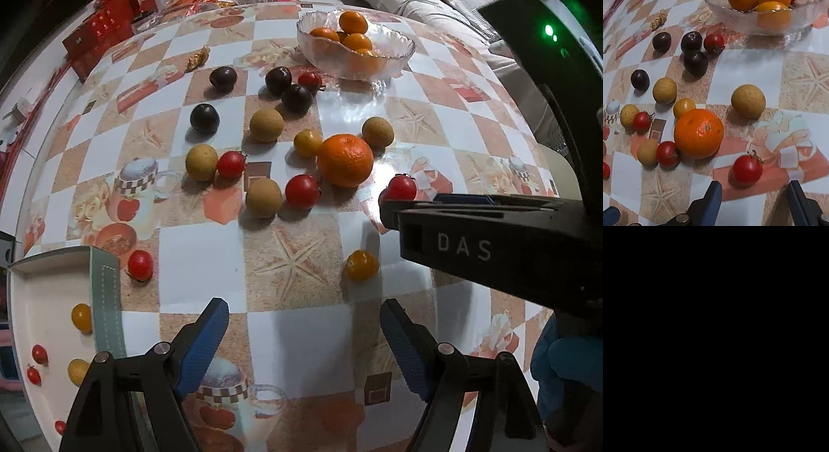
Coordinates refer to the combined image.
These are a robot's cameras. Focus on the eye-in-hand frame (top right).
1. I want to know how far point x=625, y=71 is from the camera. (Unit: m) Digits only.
0.244
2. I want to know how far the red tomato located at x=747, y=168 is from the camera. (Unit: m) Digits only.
0.109
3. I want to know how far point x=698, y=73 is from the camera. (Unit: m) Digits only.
0.170
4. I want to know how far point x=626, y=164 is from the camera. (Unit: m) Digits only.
0.182
